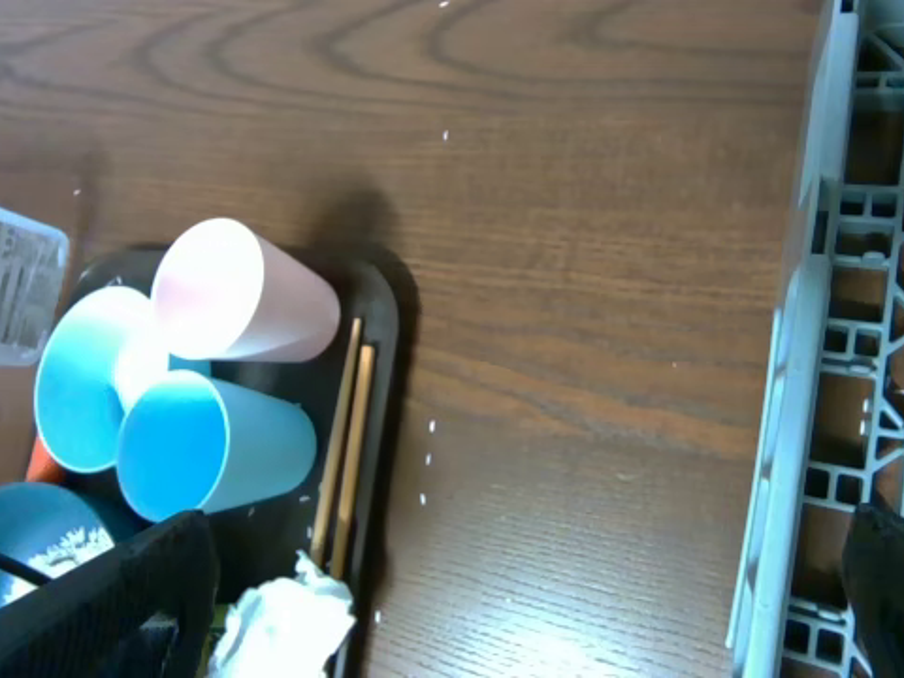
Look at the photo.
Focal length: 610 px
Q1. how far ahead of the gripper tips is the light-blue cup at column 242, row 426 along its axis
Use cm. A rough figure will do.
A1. 19 centimeters

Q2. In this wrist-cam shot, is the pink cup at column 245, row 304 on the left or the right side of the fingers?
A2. left

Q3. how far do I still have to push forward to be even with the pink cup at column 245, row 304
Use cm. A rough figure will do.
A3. 22 centimeters

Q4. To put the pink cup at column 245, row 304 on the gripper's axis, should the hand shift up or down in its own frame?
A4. down

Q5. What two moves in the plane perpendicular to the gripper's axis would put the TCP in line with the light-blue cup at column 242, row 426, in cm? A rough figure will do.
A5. 15 centimeters left / 10 centimeters down

